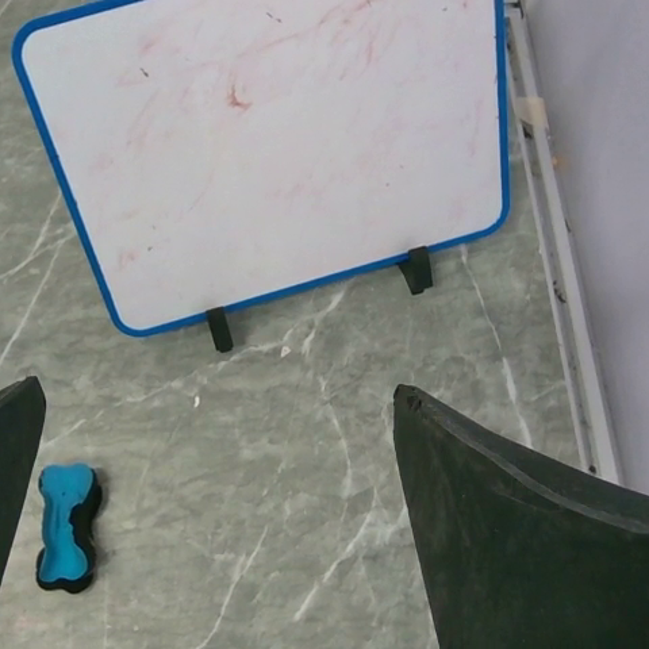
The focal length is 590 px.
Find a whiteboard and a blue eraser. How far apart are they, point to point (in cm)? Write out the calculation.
Whiteboard: pixel (272, 131), depth ≈ 37.8 cm
Blue eraser: pixel (69, 483), depth ≈ 39.1 cm
Difference across the image ≈ 26.7 cm
Depth difference = 39.1 − 37.8 = 1.3 cm
Straight-line distance = √(difference across the image² + depth difference²) = √(26.7² + 1.3²) = 26.7 cm
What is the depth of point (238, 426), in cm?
41.7
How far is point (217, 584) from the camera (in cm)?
38.0
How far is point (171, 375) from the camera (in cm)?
43.6
